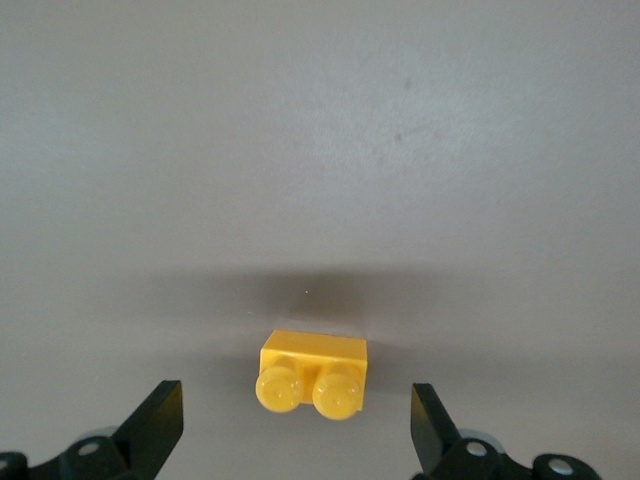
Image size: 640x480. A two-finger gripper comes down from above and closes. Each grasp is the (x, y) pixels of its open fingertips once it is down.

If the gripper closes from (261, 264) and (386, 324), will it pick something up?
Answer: No

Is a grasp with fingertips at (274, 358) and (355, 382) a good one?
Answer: No

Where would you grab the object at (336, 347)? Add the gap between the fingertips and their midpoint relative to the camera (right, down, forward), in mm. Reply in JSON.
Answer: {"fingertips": [[309, 407], [318, 331]], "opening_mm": 48, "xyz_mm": [-5, 75, 229]}

